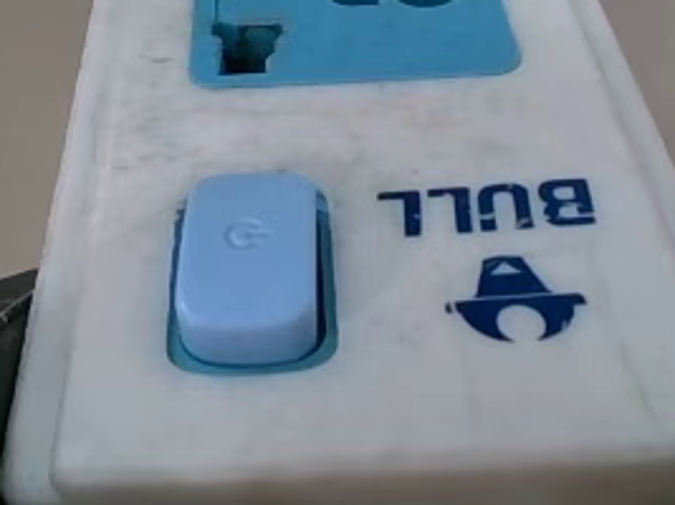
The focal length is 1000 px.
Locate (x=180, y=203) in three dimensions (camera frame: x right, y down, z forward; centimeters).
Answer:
(-1.3, -0.4, 8.4)

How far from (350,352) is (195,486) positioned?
0.01 m

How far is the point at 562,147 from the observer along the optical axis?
0.09m

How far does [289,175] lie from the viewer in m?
0.08

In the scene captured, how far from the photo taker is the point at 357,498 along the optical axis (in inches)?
2.66

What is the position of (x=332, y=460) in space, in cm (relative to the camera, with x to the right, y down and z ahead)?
(0.0, 1.4, 6.7)

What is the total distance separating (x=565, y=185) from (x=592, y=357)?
0.02 m

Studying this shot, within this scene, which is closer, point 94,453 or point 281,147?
point 94,453

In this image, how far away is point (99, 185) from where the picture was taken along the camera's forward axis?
0.280 ft

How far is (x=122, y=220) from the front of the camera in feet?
0.27

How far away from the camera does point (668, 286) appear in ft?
0.25

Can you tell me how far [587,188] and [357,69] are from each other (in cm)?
2.6

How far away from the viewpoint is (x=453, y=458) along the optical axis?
6.7 cm

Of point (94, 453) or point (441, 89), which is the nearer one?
point (94, 453)

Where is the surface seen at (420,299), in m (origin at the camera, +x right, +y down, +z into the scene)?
(0.006, 0.003, 0.076)

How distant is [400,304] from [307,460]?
15 millimetres

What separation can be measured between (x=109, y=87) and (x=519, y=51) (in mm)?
40

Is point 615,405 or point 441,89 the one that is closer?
point 615,405

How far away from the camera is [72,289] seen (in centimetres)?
7.7

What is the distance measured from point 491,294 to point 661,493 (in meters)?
0.02

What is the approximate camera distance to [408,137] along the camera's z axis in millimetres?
89
